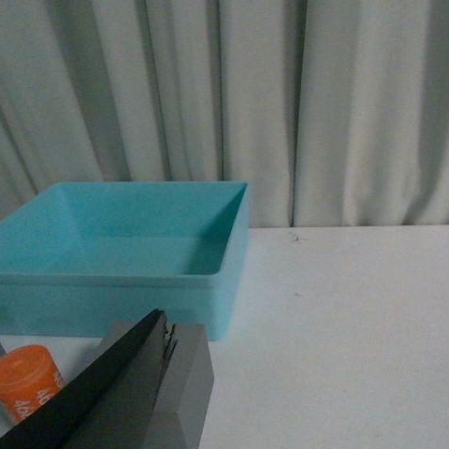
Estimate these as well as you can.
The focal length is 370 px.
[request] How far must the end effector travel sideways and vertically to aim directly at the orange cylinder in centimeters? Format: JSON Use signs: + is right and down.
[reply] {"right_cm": -20.9, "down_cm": 18.7}
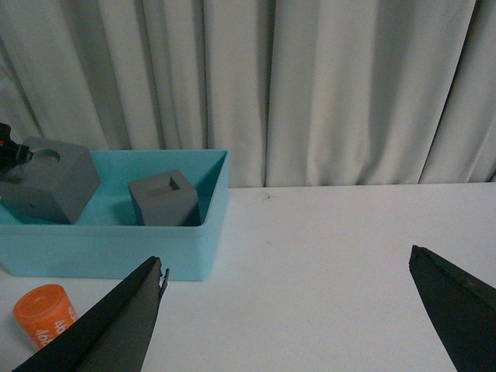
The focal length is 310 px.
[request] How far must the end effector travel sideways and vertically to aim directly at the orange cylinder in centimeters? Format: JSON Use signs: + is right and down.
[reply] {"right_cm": -20.9, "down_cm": 18.8}
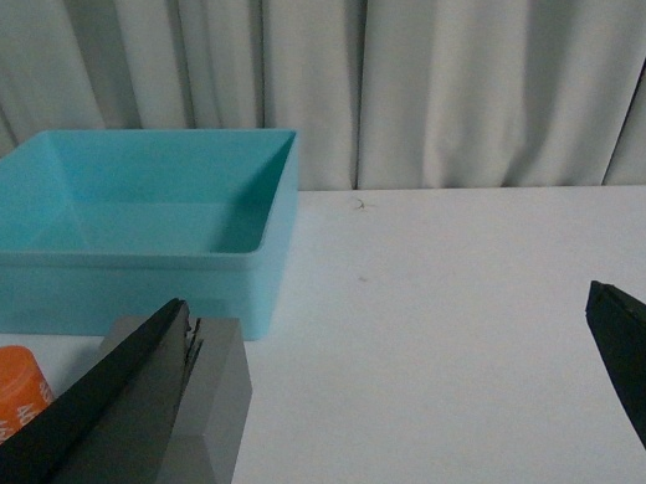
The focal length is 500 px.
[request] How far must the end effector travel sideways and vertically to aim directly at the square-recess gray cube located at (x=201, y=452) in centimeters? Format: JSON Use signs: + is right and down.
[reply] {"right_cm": -8.0, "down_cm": 19.9}
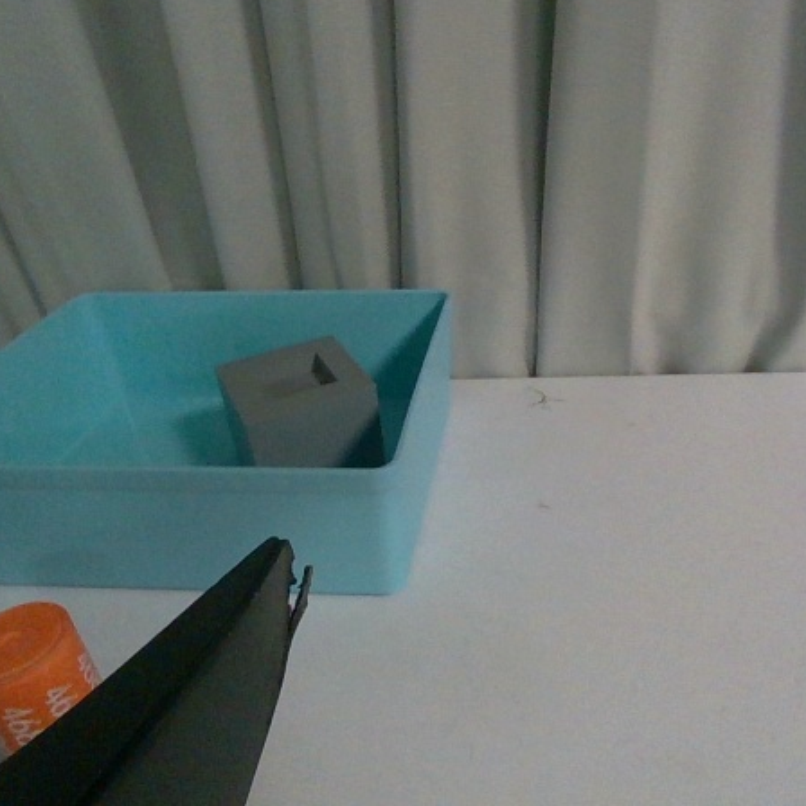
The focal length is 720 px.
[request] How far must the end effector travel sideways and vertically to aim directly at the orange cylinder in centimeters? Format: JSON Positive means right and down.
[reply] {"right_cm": -21.1, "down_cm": 18.8}
